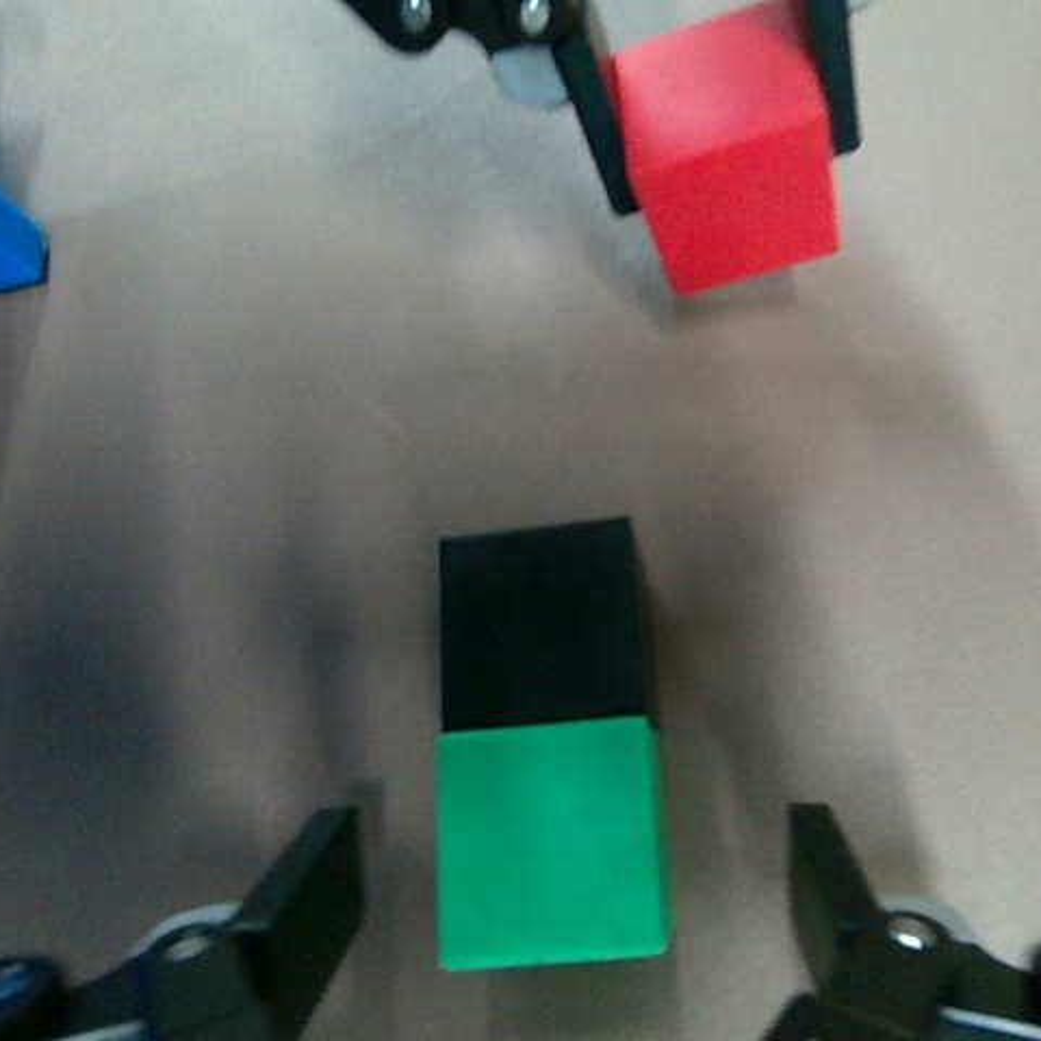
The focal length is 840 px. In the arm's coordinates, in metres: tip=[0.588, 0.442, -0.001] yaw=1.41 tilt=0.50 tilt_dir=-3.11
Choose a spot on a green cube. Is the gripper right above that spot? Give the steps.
Green cube: at (549, 812)
Spot straight below the gripper: (574, 829)
Offset right in the picture ≈ 0.001 m
Offset up in the picture ≈ 0.001 m
Picture right, in the arm's axes = (cos(yaw), sin(yaw)) = (cos(1.41), sin(1.41)) = (0.160, 0.987)
Picture up, in the arm's axes = (-sin(yaw), cos(yaw)) = (-0.987, 0.160)
Move = offset right × picture right + offset up × picture up = 0.001 × (0.160, 0.987) + 0.001 × (-0.987, 0.160) = (-0.001, 0.001) m
New position = tip + move = (0.588, 0.442) + (-0.001, 0.001) = (0.587, 0.443) m
Distance to move = √((-0.001)² + 0.001²) = 0.001 m
Lined up (within 0.02 m)? 0.001 < 0.02, so yes
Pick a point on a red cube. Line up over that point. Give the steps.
Red cube: at (723, 107)
Spot straight below the gripper: (574, 829)
Offset right in the picture ≈ 0.035 m
Offset up in the picture ≈ 0.127 m
Picture right, in the arm's axes = (cos(yaw), sin(yaw)) = (cos(1.41), sin(1.41)) = (0.160, 0.987)
Picture up, in the arm's axes = (-sin(yaw), cos(yaw)) = (-0.987, 0.160)
Move = offset right × picture right + offset up × picture up = 0.035 × (0.160, 0.987) + 0.127 × (-0.987, 0.160) = (-0.120, 0.055) m
New position = tip + move = (0.588, 0.442) + (-0.120, 0.055) = (0.468, 0.497) m
Distance to move = √((-0.120)² + 0.055²) = 0.132 m
Lined up already (within 0.02 m)? 0.132 ≥ 0.02, so no
